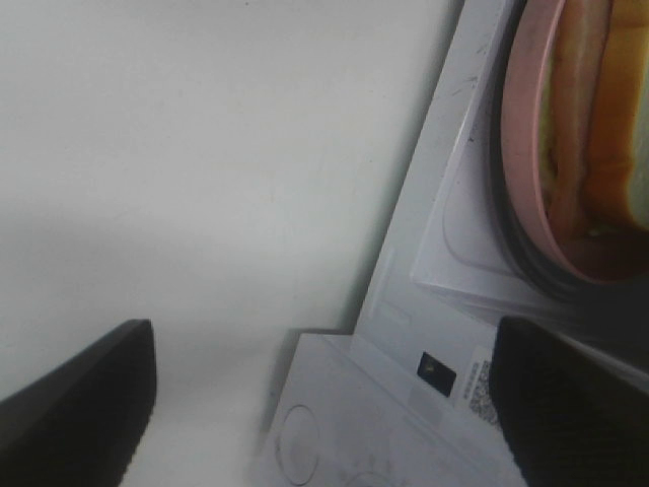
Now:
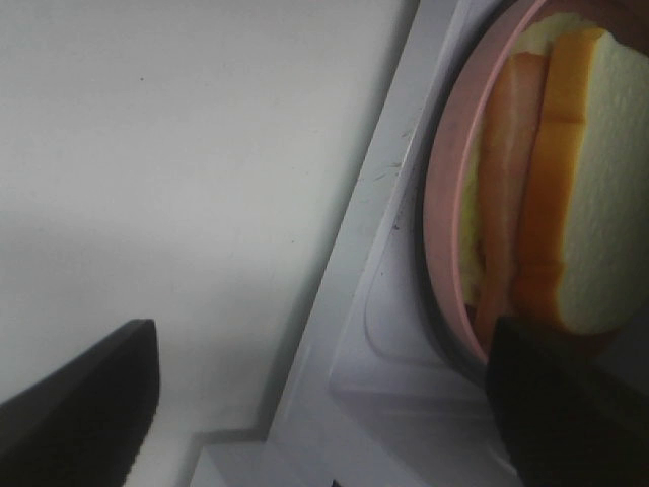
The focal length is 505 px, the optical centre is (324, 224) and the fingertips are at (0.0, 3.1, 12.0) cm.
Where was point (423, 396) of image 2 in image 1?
[496, 298]
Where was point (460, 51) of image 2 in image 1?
out of view
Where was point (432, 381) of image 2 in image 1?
[505, 287]
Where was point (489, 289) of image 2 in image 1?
[560, 193]
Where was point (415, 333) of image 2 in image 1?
[488, 243]
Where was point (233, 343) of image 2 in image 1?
[321, 251]
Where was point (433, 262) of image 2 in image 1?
[511, 161]
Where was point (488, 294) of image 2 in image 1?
[559, 198]
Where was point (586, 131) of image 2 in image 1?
out of view
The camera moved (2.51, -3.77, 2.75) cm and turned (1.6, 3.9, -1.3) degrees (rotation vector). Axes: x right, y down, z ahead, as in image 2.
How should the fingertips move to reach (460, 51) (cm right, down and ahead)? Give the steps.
In image 1: out of view, so can't triangulate
Depth ≈ 24.6 cm
Right of the camera = (x − centre x) × depth / focal length = (460 − 324) × 24.6 / 505 = 6.6 cm
Down from the camera = (y − centre y) × depth / focal length = (51 − 224) × 24.6 / 505 = -8.4 cm
From the fingertips = (right, down, depth) − fingertips = (6.6, -8.4, 24.6) − (0.0, 3.1, 12.0) = (6.6, -11.5, 12.6) cm
Would the fingertips close on that exact spot? no
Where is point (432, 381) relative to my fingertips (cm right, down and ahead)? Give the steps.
In image 1: (505, 287)
Lens distortion: small
Corrected for the turn = (505, 287) rotated by (-1.6, -3.9, 1.3) degrees = (466, 304)
Disparity in y = 304 − 381 = -77 px
Pixels from centre = 304 − 224 = 80 px
Depth = (focal length × move down − pixels from centre × move ahead) / disparity = (505 × (-3.77) − 80 × 2.75) / (-77) = (-1903.85 − 220) / (-77) = -2123.85 / (-77) = 27.6 cm
Right of the camera = (x − centre x) × depth / focal length = (432 − 324) × 27.6 / 505 = 5.9 cm
Down from the camera = (y − centre y) × depth / focal length = (381 − 224) × 27.6 / 505 = 8.6 cm
From the fingertips = (right, down, depth) − fingertips = (5.9, 8.6, 27.6) − (0.0, 3.1, 12.0) = (5.9, 5.5, 15.6) cm
Would the fingertips close on that exact spot? no
